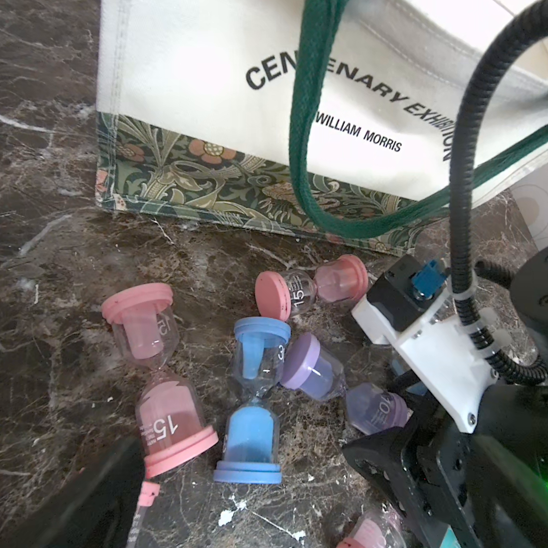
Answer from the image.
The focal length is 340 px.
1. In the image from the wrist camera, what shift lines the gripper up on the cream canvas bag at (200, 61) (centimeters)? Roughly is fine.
Shift 6 centimetres left and 10 centimetres up.
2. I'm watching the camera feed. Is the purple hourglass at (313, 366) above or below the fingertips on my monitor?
In the image, the purple hourglass at (313, 366) is above the fingertips.
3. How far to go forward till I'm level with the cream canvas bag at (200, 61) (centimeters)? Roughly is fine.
15 centimetres or so.
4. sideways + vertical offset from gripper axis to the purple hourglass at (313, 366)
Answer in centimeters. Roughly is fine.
Go 1 centimetre right and 9 centimetres down.
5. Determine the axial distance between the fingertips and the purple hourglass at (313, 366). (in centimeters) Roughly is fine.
Approx. 13 centimetres.
